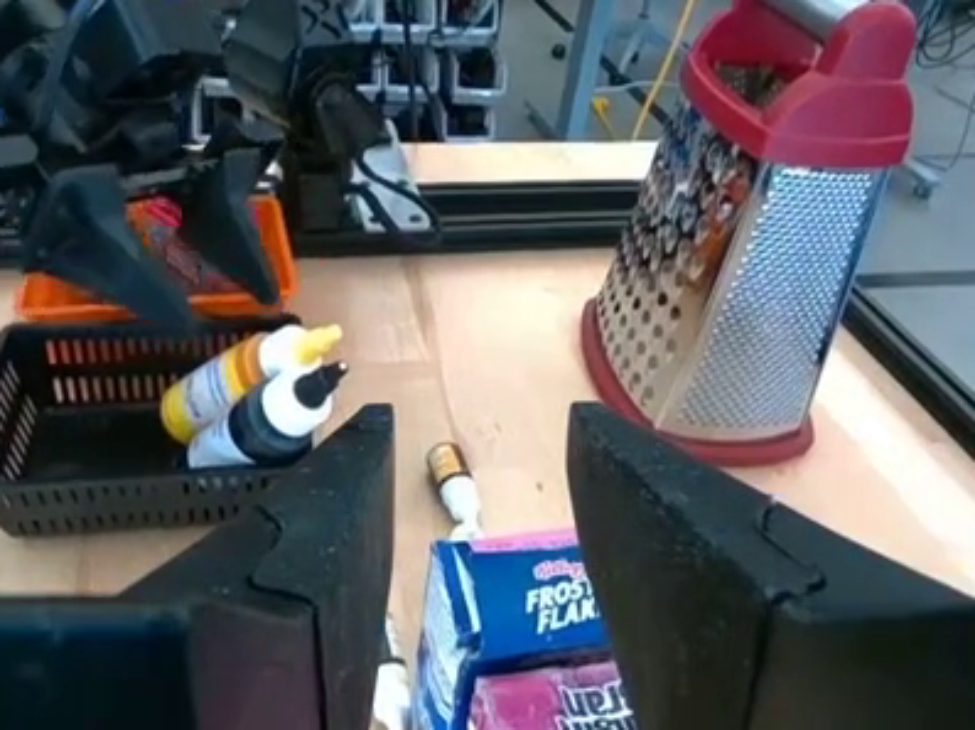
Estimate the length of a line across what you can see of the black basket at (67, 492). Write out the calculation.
True span ≈ 10.7 cm
Edges: (117, 326), (124, 528)
Span in pixels = √((124 - 117)² + (528 - 326)²) = 202 px
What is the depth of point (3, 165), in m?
0.29
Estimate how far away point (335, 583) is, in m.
0.06
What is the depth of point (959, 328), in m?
2.08
